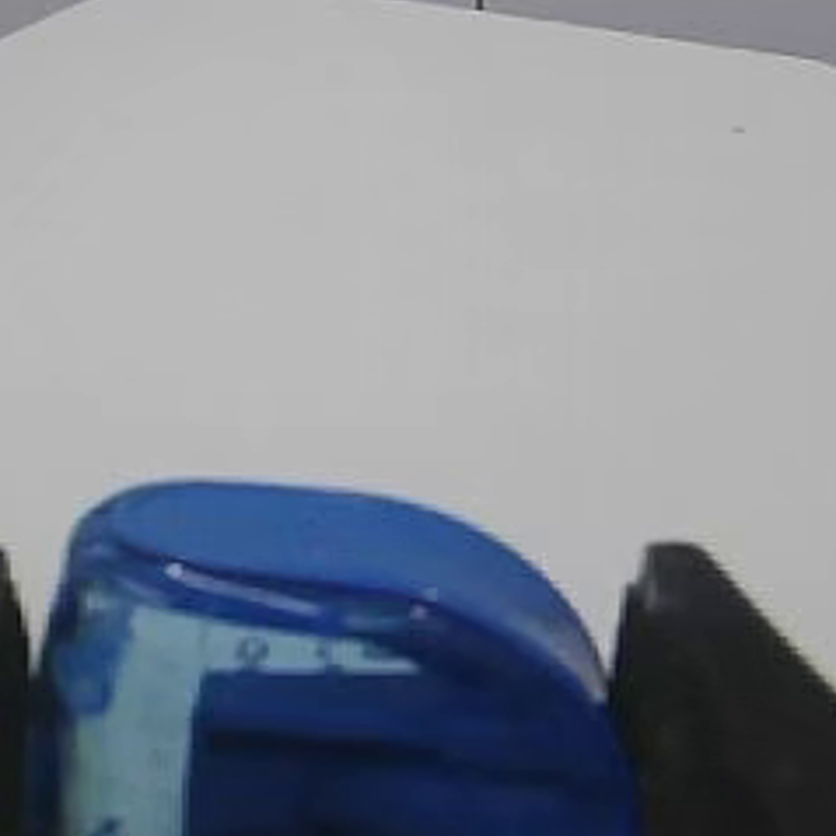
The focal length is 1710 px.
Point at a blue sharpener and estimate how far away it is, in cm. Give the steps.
Pixel: (327, 785)
Edges: (33, 787), (631, 787)
Apparent size = 631 - 33 = 598 px
Physical size ≈ 3.6 cm
Depth = focal length · physical size / apparent size = 1710 · 3.6 / 598 = 10.3 cm
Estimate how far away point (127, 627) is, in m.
0.103
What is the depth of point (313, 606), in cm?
10.2
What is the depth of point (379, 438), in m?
0.553
